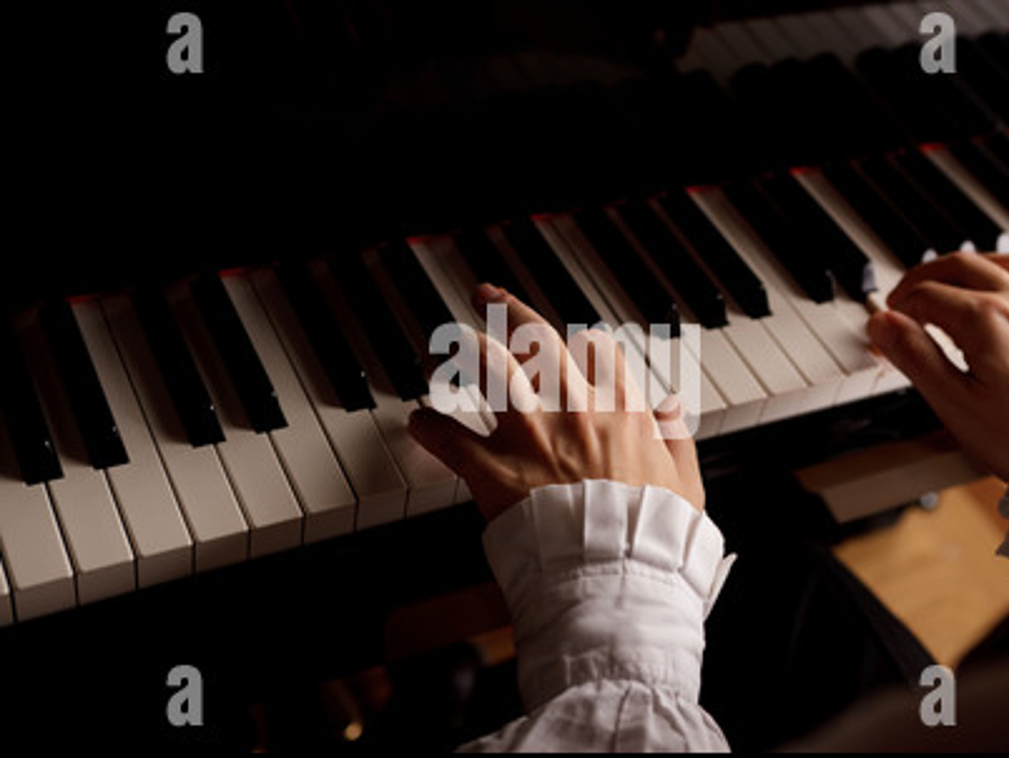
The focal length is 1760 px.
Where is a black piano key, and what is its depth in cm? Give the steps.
Pixel: (81, 387)
Opposite edges: (51, 302), (111, 465)
Size in pixels = √((111 - 51)² + (465 - 302)²) = 174 px
Physical size ≈ 7.7 cm
Distance = focal length × physical size / size in pixels = 1760 × 7.7 / 174 = 77.9 cm
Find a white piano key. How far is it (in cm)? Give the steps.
Pixel: (141, 468)
Opposite edges: (89, 299), (171, 578)
Size in pixels = √((171 - 89)² + (578 - 299)²) = 291 px
Physical size ≈ 12.4 cm
Distance = focal length × physical size / size in pixels = 1760 × 12.4 / 291 = 75.0 cm
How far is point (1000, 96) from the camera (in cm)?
104.1
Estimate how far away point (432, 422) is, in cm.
78.0
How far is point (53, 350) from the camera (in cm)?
79.2
